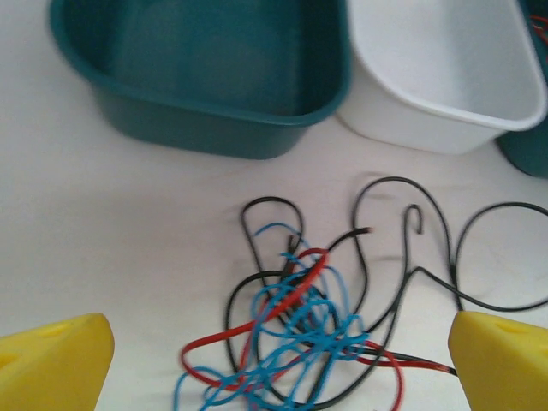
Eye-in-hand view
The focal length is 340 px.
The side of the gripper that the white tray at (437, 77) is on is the right.
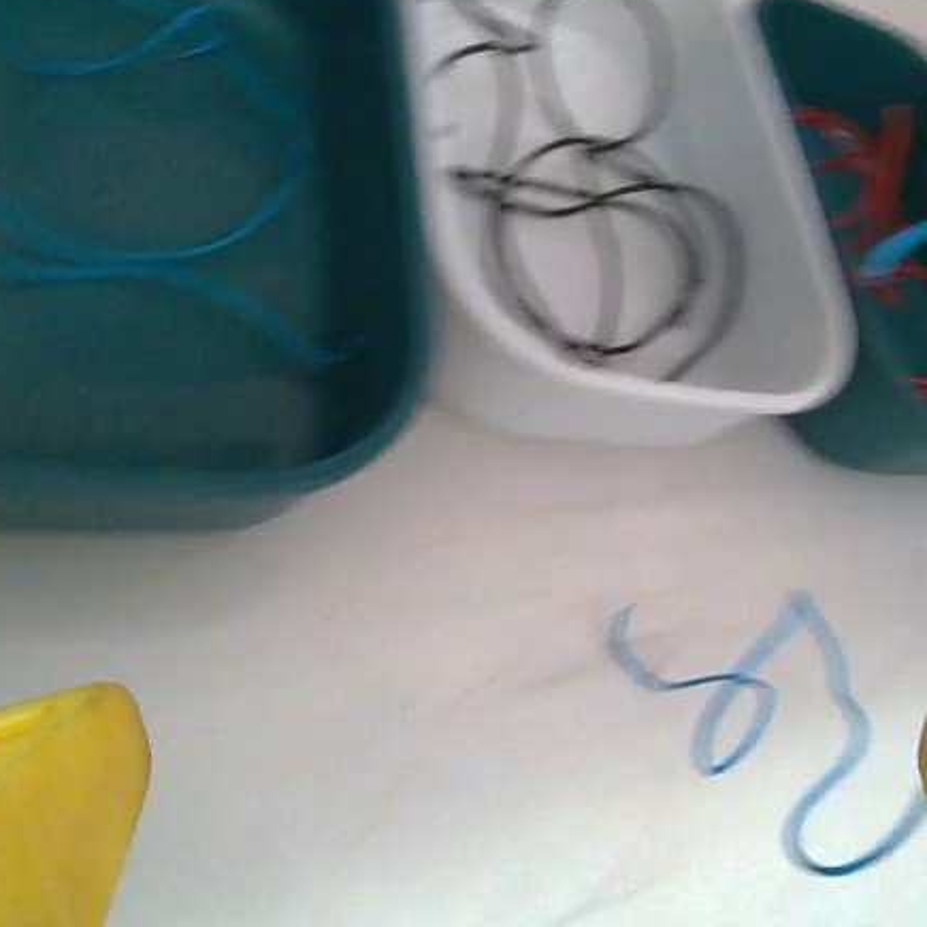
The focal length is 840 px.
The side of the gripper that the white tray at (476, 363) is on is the left.
